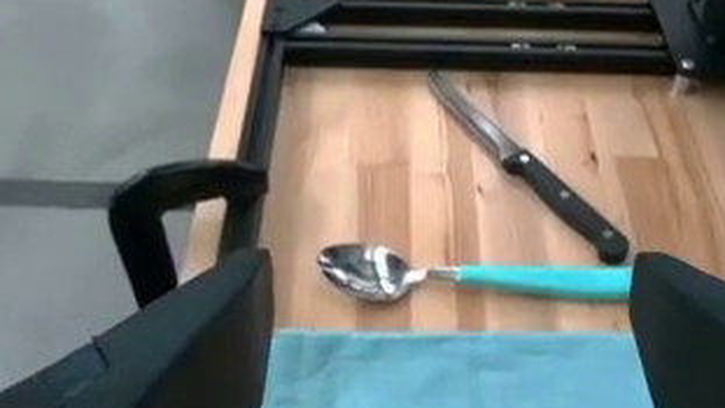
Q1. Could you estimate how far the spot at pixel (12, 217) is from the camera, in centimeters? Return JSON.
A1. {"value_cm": 158.2}

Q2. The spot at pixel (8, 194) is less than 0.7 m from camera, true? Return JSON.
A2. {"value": false}

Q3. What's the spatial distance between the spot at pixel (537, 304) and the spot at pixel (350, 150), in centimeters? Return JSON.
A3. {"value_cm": 17.3}

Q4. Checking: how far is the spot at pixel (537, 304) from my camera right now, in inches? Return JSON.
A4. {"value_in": 18.0}

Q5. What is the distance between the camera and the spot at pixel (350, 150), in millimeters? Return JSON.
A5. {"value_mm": 541}

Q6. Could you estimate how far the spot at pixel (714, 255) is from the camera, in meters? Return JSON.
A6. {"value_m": 0.480}

